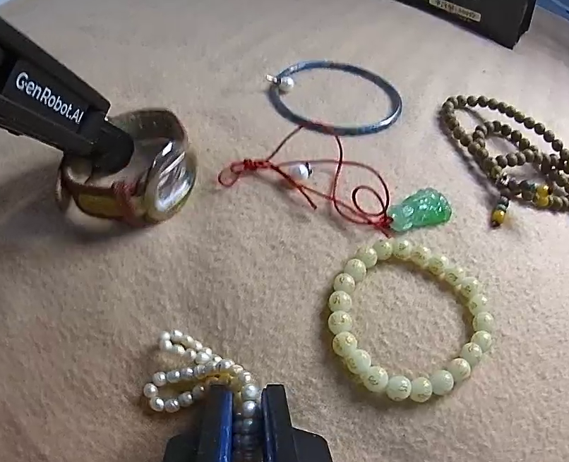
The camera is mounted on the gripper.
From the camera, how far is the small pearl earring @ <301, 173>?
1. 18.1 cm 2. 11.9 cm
1

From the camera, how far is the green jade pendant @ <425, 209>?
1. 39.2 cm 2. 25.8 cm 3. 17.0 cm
3

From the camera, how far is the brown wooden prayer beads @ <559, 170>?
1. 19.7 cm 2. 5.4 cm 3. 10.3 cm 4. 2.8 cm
1

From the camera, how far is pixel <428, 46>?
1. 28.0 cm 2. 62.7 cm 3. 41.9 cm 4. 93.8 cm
1

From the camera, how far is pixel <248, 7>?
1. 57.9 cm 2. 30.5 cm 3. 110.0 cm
2

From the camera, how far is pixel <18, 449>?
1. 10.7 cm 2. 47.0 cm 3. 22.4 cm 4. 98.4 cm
1

